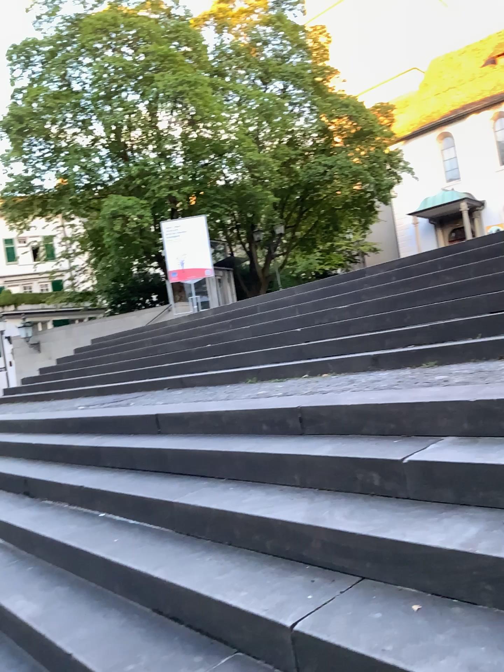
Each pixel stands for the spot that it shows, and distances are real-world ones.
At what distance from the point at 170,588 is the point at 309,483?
68cm

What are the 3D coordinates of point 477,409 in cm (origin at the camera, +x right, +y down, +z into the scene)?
(85, 30, 208)

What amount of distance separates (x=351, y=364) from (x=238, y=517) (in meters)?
2.46

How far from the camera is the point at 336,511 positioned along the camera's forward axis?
1.90m

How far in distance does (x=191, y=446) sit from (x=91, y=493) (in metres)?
0.71

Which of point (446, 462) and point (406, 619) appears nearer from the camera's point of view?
point (406, 619)

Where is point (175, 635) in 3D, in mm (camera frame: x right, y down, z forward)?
(-250, 1025, 1867)

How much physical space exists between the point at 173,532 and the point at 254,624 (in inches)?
36.1

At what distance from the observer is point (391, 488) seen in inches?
79.4

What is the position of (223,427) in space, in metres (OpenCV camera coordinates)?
(-0.16, 0.56, 3.17)

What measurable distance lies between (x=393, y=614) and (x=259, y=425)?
153 centimetres

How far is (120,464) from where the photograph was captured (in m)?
3.48

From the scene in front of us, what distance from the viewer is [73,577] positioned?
2.57m

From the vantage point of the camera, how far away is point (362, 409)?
253cm

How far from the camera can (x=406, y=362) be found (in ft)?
12.6

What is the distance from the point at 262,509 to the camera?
2.13 metres

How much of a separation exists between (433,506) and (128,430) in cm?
255

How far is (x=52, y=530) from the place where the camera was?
2.93 m

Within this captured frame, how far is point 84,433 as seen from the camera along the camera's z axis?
168 inches
